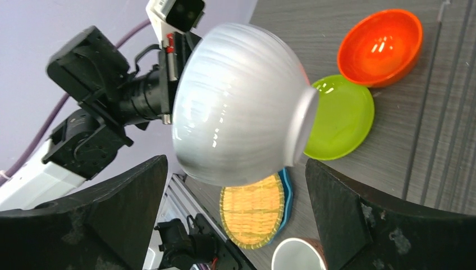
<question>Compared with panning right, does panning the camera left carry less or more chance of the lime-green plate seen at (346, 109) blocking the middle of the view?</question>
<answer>less</answer>
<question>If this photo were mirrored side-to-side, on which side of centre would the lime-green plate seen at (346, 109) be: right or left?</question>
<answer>left</answer>
